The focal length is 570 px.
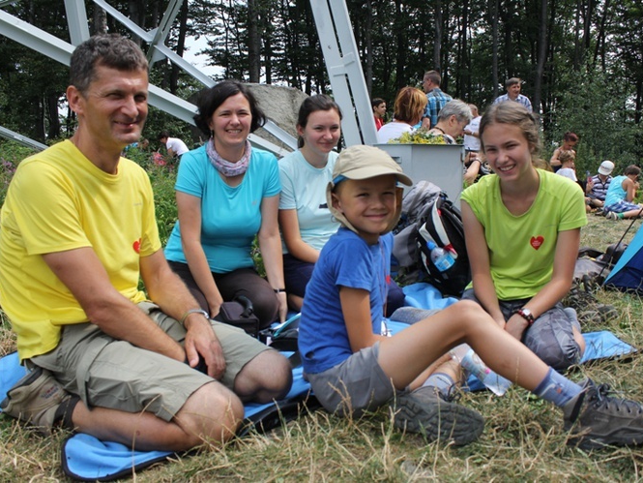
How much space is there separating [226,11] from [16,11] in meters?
9.03

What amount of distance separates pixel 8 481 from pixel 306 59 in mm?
28892

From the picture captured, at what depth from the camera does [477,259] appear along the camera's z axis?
3.04 m

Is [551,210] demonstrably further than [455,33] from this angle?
No

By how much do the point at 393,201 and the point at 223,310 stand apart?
4.22ft

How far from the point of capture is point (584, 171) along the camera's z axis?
13.7 meters

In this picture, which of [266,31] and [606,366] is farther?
[266,31]

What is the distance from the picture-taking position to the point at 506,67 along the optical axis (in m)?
30.4

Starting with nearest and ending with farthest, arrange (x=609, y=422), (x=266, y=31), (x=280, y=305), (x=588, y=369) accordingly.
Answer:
(x=609, y=422), (x=588, y=369), (x=280, y=305), (x=266, y=31)

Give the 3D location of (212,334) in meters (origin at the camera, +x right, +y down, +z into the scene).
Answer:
(-0.47, 0.40, 2.47)

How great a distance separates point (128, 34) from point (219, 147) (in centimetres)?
2155

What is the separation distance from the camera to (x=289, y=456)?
76.6 inches

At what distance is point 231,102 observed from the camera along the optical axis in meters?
3.31

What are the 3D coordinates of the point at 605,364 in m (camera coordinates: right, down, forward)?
(1.36, 0.59, 2.68)

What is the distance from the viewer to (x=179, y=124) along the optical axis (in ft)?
53.5

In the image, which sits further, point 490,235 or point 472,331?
point 490,235

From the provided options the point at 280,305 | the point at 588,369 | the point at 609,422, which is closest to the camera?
the point at 609,422

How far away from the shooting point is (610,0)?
30.5m

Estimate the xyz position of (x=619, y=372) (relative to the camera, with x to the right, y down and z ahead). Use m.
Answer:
(1.38, 0.61, 2.60)

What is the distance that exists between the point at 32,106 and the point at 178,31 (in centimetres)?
694

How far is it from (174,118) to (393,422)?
15.4 meters

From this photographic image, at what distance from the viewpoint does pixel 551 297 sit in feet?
9.13

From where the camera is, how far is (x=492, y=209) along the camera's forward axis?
3011mm
